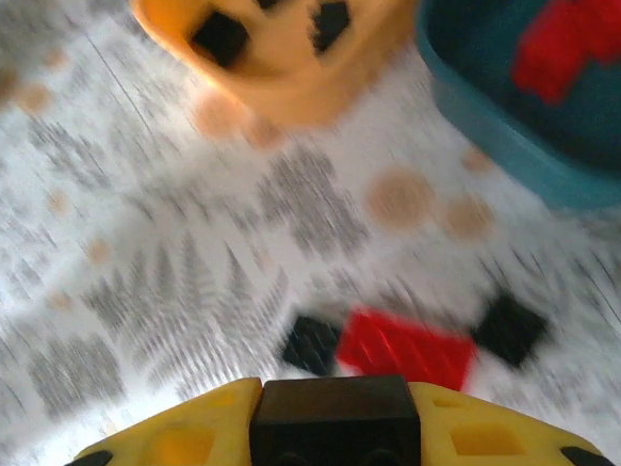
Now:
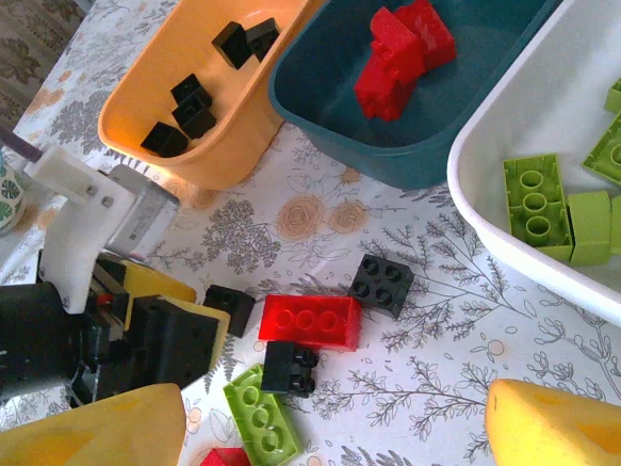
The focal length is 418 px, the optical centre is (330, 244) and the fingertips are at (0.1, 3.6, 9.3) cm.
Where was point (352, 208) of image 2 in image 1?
[471, 205]
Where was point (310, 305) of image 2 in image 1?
[413, 338]
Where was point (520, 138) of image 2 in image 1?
out of view
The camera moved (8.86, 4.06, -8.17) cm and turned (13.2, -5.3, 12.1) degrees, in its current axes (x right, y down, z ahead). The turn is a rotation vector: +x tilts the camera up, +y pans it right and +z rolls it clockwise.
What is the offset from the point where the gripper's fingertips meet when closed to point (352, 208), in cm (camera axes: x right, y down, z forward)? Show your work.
Same point in image 1: (471, 205)
Lens distortion: small
Without the rotation = (471, 205) rotated by (-13.2, 5.3, -12.1) degrees = (513, 267)
Parallax in x = 513 - 352 = 161 px
Pixels from centre = 513 - 330 = 183 px
Depth = (focal length * move right - pixels from centre * move ahead) / parallax = (418 * 8.86 - 183 * (-8.17)) / 161 = (3703.48 - (-1495.11)) / 161 = 5198.59 / 161 = 32.3 cm
Right of the camera = (x - centre x) * depth / focal length = (352 - 330) * 32.3 / 418 = 1.7 cm
Down from the camera = (y - centre y) * depth / focal length = (208 - 244) * 32.3 / 418 = -2.8 cm
Offset = (right, down, depth) - fingertips = (1.7, -2.8, 32.3) - (0.1, 3.6, 9.3) = (1.6, -6.4, 23.0) cm
If I closed now, would that point be between the fingertips? no
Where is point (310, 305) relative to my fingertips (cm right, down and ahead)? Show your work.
Same point in image 1: (413, 338)
Lens distortion: small
Without the rotation = (413, 338) rotated by (-13.2, 5.3, -12.1) degrees = (493, 423)
Parallax in x = 493 - 310 = 183 px
Pixels from centre = 493 - 330 = 163 px
Depth = (focal length * move right - pixels from centre * move ahead) / parallax = (418 * 8.86 - 163 * (-8.17)) / 183 = (3703.48 - (-1331.71)) / 183 = 5035.19 / 183 = 27.5 cm
Right of the camera = (x - centre x) * depth / focal length = (310 - 330) * 27.5 / 418 = -1.3 cm
Down from the camera = (y - centre y) * depth / focal length = (305 - 244) * 27.5 / 418 = 4.0 cm
Offset = (right, down, depth) - fingertips = (-1.3, 4.0, 27.5) - (0.1, 3.6, 9.3) = (-1.4, 0.4, 18.2) cm
If I closed now, would that point be between the fingertips? no
